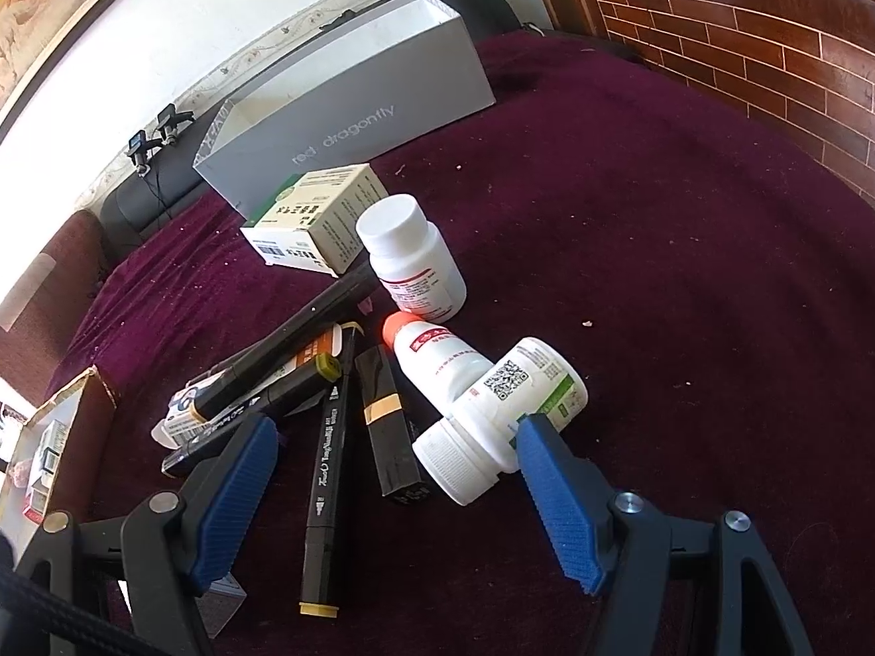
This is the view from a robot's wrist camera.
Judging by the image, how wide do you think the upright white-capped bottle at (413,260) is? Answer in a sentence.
The width of the upright white-capped bottle at (413,260) is 3.4 centimetres.

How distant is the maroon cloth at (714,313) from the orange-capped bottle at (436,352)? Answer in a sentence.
Measured in 3D, the distance from the orange-capped bottle at (436,352) to the maroon cloth is 11.9 centimetres.

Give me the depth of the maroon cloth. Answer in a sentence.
Judging by eye, the maroon cloth is 12.9 centimetres from the camera.

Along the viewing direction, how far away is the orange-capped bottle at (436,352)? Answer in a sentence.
From the lens, the orange-capped bottle at (436,352) is about 15.5 centimetres away.

